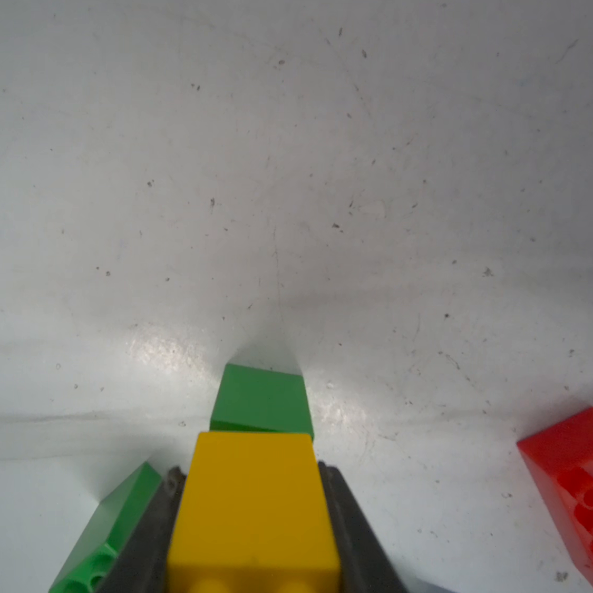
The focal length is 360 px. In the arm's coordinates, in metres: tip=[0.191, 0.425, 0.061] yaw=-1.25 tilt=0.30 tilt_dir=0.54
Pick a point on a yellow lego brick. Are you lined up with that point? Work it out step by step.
Yellow lego brick: pixel (251, 550)
Going straight down, the gripper lands at: (264, 398)
Offset right in the image ≈ 0.001 m
Offset up in the image ≈ 0.010 m, after correcting for the viewing angle (in raw pixels, the point is below the landing spot)
Image right, in the arm's axes = (cos(yaw), sin(yaw)) = (cos(-1.25), sin(-1.25)) = (0.315, -0.949)
Image up, in the arm's axes = (-sin(yaw), cos(yaw)) = (0.949, 0.315)
Move = offset right · image right + offset up · image up = 0.001 · (0.315, -0.949) + 0.010 · (0.949, 0.315) = (0.010, 0.002) m
New position = tip + move = (0.191, 0.425) + (0.010, 0.002) = (0.201, 0.427) m
Distance to move = √(0.010² + 0.002²) = 0.010 m
Lined up (within 0.02 m)? 0.010 < 0.02, so yes
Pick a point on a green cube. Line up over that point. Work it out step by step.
Green cube: pixel (262, 402)
Going straight down, the gripper lands at: (264, 398)
Offset right in the image ≈ 0.000 m
Offset up in the image ≈ 0.009 m
Image right, in the arm's axes = (cos(yaw), sin(yaw)) = (cos(-1.25), sin(-1.25)) = (0.315, -0.949)
Image up, in the arm's axes = (-sin(yaw), cos(yaw)) = (0.949, 0.315)
Move = offset right · image right + offset up · image up = 0.000 · (0.315, -0.949) + 0.009 · (0.949, 0.315) = (0.009, 0.003) m
New position = tip + move = (0.191, 0.425) + (0.009, 0.003) = (0.200, 0.428) m
Distance to move = √(0.009² + 0.003²) = 0.009 m
Lined up before moving (within 0.02 m)? 0.009 < 0.02, so yes
